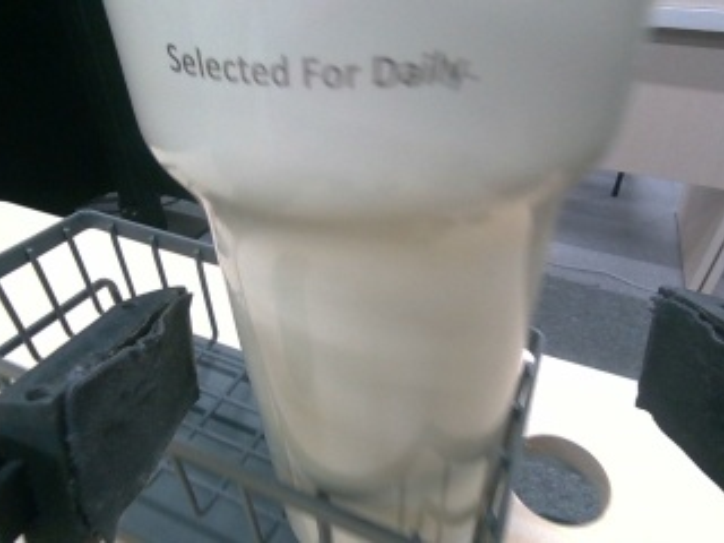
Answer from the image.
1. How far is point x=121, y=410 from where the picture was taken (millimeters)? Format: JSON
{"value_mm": 69}
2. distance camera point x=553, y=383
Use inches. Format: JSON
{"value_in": 11.7}
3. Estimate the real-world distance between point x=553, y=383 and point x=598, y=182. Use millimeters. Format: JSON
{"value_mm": 1976}
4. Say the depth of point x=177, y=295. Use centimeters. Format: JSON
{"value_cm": 8.6}
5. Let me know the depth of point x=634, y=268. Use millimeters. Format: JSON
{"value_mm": 1519}
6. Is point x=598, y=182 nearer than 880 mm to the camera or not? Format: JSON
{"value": false}
